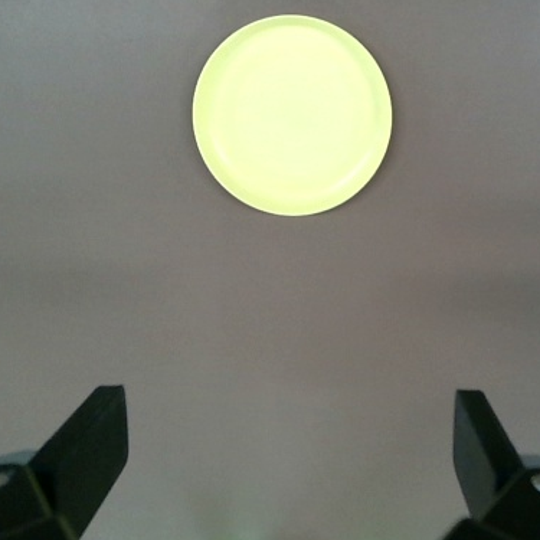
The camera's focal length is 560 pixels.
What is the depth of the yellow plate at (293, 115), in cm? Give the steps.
True size ≈ 18.5 cm
Opposite edges: (292, 16), (292, 215)
Size in the image = 215 - 16 = 199 px
Distance from the camera = focal length · true size / size in the image = 560 · 18.5 / 199 = 52.1 cm
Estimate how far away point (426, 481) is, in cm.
61.5
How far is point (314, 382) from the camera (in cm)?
59.1
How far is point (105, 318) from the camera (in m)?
0.578
